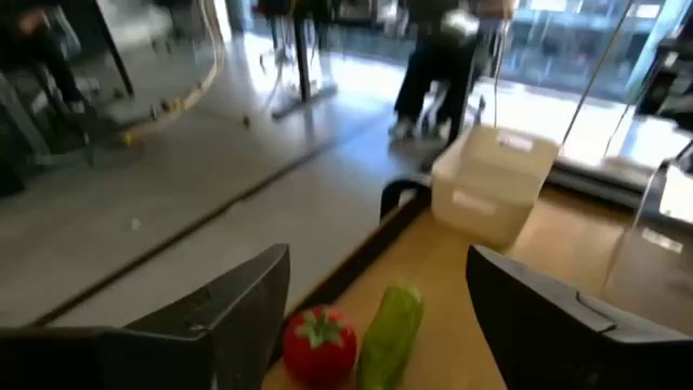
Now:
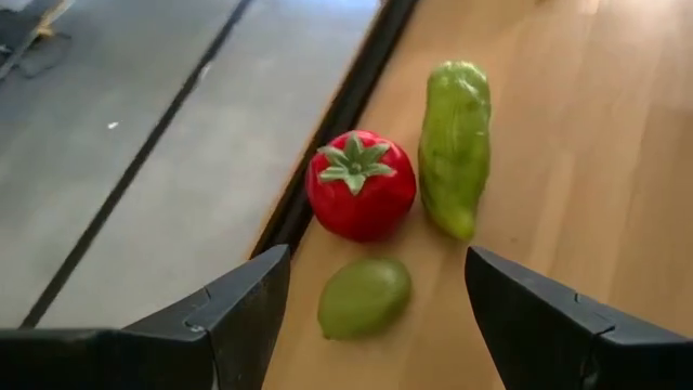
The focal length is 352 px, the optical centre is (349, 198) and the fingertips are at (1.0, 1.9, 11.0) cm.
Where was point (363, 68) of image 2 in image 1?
[354, 263]
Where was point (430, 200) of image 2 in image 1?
[361, 374]
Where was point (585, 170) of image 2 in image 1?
[473, 388]
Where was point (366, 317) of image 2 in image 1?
out of view
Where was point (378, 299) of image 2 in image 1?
out of view
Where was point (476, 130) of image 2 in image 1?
[403, 333]
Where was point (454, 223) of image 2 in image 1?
out of view
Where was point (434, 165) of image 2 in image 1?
[370, 348]
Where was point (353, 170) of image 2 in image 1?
[317, 332]
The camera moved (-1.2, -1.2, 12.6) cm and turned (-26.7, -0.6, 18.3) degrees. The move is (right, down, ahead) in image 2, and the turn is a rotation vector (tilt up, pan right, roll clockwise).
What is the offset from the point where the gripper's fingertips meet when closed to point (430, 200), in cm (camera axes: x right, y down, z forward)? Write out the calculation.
In image 1: (361, 374)
Lens distortion: small
With the camera's turn undone = (361, 374) rotated by (26.7, 0.6, -18.3) degrees = (388, 188)
Shift in x = 388 - 430 = -42 px
Pixels from centre = 388 - 349 = 39 px
Depth = (focal length * move right - pixels from centre * move ahead) / shift = (352 * (-1.2) - 39 * 12.6) / (-42) = (-422.4 - 491.4) / (-42) = -913.8 / (-42) = 21.8 cm
Right of the camera = (x - centre x) * depth / focal length = (430 - 349) * 21.8 / 352 = 5.0 cm
Down from the camera = (y - centre y) * depth / focal length = (200 - 198) * 21.8 / 352 = 0.1 cm
Offset = (right, down, depth) - fingertips = (5.0, 0.1, 21.8) - (1.0, 1.9, 11.0) = (4.0, -1.8, 10.8) cm
Would the fingertips close on that exact spot? no
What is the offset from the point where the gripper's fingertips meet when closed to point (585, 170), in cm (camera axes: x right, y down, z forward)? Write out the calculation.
In image 1: (473, 388)
Lens distortion: small
With the camera's turn undone = (473, 388) rotated by (26.7, 0.6, -18.3) degrees = (488, 168)
Shift in x = 488 - 585 = -97 px
Pixels from centre = 488 - 349 = 139 px
Depth = (focal length * move right - pixels from centre * move ahead) / shift = (352 * (-1.2) - 139 * 12.6) / (-97) = (-422.4 - 1751.4) / (-97) = -2173.8 / (-97) = 22.4 cm
Right of the camera ≈ 15.2 cm
Down from the camera ≈ -1.8 cm
Offset = (right, down, depth) - fingertips = (15.2, -1.8, 22.4) - (1.0, 1.9, 11.0) = (14.2, -3.7, 11.4) cm
Would the fingertips close on that exact spot? no
